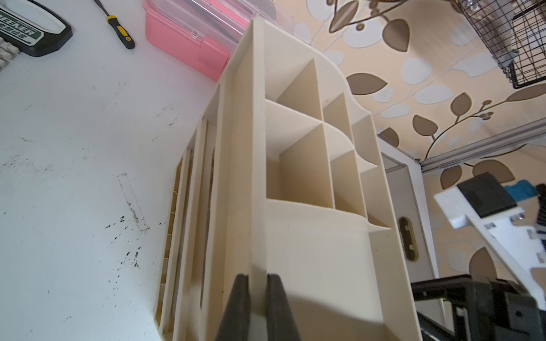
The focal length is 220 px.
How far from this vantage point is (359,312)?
190 mm

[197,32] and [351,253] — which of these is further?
[197,32]

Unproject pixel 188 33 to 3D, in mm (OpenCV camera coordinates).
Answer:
(-147, -224, 370)

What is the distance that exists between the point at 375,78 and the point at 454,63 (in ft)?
0.548

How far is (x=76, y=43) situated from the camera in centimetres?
33.4

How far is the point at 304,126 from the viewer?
177 mm

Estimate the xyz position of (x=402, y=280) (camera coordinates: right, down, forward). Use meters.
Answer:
(0.106, 0.084, 0.196)

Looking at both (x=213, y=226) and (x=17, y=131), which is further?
(x=17, y=131)

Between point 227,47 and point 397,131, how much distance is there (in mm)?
615

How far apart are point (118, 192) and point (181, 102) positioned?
0.185 m

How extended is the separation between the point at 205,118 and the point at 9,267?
277 mm

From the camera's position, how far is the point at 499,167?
71.9 cm

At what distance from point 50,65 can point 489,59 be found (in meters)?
0.852

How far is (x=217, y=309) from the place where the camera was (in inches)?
4.64

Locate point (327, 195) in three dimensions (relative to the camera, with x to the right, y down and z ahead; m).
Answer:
(0.039, 0.017, 0.168)

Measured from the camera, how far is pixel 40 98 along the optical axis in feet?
0.949

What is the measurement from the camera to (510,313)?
0.584ft

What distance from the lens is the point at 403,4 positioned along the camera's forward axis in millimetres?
455

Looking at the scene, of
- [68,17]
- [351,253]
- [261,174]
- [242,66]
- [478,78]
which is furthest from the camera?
[478,78]

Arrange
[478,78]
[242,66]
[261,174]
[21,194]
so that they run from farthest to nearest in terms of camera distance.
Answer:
[478,78]
[21,194]
[242,66]
[261,174]

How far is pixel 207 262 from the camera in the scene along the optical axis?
12.7cm

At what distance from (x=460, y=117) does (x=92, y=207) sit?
89.3 centimetres

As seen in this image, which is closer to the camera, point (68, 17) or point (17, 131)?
point (17, 131)
